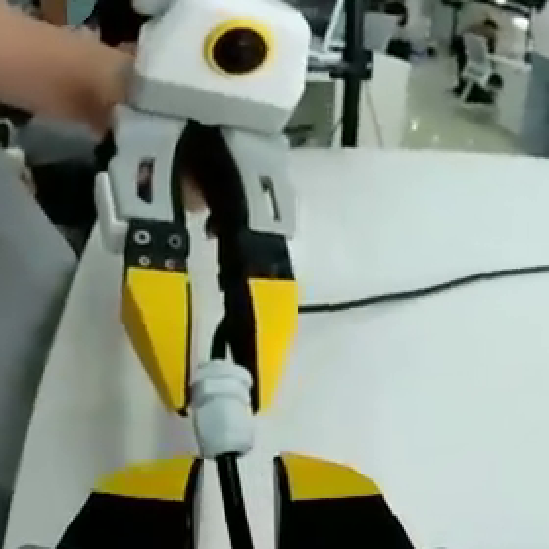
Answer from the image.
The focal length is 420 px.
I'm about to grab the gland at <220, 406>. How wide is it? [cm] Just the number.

1.9

